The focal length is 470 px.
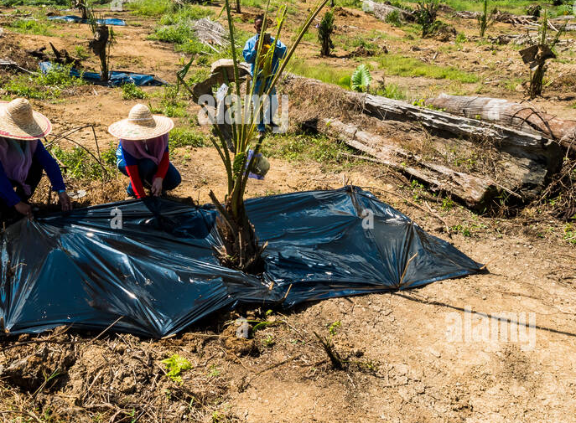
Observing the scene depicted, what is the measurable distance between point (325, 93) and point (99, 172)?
11.0ft

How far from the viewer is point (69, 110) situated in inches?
254

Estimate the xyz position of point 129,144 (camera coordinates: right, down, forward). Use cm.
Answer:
(-125, -53, 356)

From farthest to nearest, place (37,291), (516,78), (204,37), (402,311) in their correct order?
(204,37) > (516,78) > (402,311) > (37,291)

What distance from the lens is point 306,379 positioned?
252cm

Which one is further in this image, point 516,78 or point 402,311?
point 516,78

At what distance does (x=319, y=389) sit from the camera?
2468 mm

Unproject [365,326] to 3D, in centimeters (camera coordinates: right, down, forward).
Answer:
(44, 65, 294)

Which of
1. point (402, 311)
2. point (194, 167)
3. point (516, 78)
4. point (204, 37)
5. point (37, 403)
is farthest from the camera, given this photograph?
point (204, 37)

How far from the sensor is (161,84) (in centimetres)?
838

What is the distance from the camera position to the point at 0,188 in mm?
3049

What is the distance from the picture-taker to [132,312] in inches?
103

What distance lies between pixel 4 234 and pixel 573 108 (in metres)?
8.12

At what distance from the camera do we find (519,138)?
455 centimetres

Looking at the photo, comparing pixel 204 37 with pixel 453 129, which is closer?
pixel 453 129

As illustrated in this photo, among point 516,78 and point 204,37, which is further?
point 204,37

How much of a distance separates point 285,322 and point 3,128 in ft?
7.29

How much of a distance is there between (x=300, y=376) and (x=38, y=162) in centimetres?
238

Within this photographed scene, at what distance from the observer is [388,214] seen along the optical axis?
13.0ft

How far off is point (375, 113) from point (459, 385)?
3.86m

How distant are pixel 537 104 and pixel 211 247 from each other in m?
6.69

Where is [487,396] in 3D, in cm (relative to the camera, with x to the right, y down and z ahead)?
(96, 88, 255)

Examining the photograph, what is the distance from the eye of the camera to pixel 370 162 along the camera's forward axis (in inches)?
212
